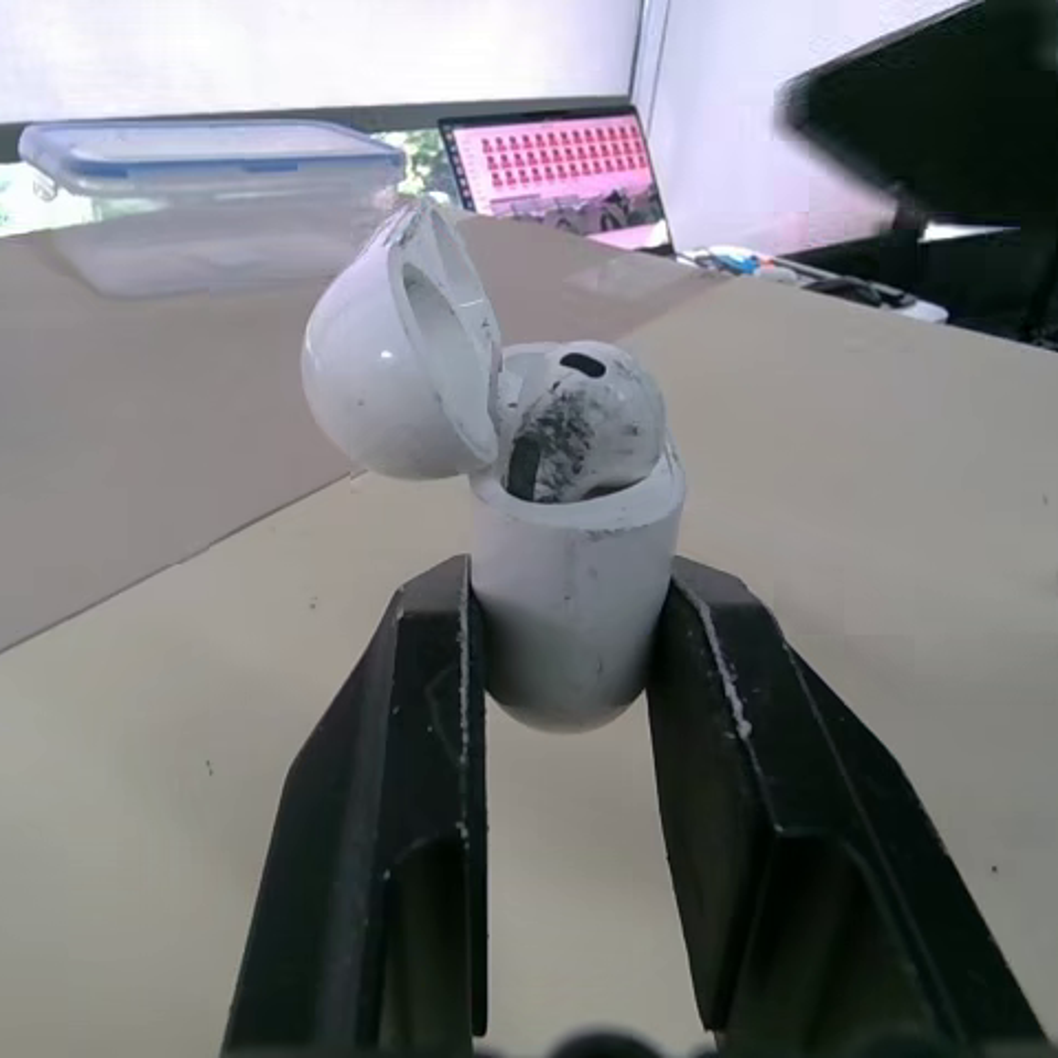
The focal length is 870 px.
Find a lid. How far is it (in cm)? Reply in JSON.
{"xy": [106, 159], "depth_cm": 43.8}
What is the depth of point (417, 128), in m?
1.01
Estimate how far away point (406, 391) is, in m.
0.07
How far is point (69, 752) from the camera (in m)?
0.20
